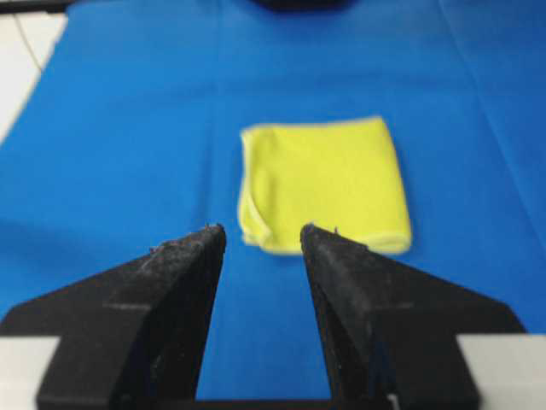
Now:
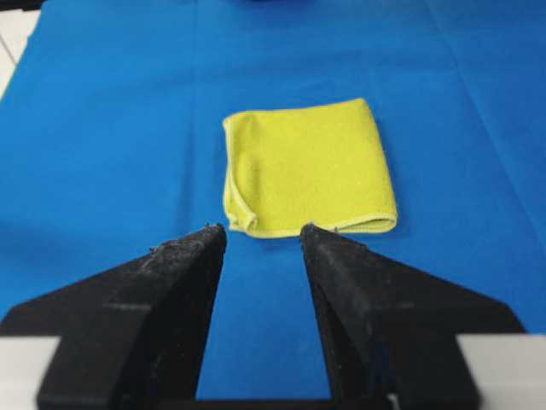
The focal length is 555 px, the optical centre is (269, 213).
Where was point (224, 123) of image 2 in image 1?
[243, 136]
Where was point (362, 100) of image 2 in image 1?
[380, 119]
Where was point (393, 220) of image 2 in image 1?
[406, 241]
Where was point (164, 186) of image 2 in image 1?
[181, 196]
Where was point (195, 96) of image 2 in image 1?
[215, 108]
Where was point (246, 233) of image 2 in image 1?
[260, 247]
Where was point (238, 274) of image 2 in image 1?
[250, 287]
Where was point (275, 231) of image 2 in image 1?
[288, 245]
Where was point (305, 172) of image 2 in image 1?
[321, 189]
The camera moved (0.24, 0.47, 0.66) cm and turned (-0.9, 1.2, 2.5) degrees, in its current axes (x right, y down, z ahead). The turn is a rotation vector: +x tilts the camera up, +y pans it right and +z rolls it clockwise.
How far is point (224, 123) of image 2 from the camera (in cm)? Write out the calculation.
Match in image 1: (243, 136)
Lens distortion: small
Without the rotation = (243, 136) rotated by (0.9, -1.2, -2.5) degrees = (228, 128)
Parallax in y = 128 − 123 = 5 px, too small to triangulate
Depth ≈ 54.1 cm
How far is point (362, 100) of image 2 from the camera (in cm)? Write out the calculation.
Match in image 1: (380, 119)
Lens distortion: small
Without the rotation = (380, 119) rotated by (0.9, -1.2, -2.5) degrees = (364, 106)
Parallax in y = 106 − 100 = 6 px, too small to triangulate
Depth ≈ 54.5 cm
